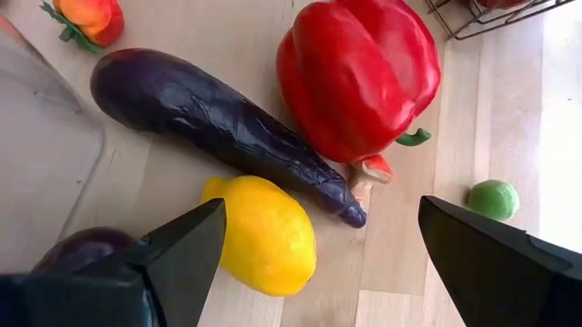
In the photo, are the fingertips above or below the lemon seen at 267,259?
In the photo, the fingertips are above the lemon seen at 267,259.
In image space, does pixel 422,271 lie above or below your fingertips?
Pixel 422,271 appears below the fingertips in the image.
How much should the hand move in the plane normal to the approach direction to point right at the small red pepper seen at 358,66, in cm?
Go 2.0 centimeters to the right and 5.0 centimeters up.
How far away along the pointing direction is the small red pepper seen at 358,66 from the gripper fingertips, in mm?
Around 42 millimeters forward.
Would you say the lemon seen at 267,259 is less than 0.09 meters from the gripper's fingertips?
Yes.
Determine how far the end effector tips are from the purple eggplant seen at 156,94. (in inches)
Close to 3.8 inches.
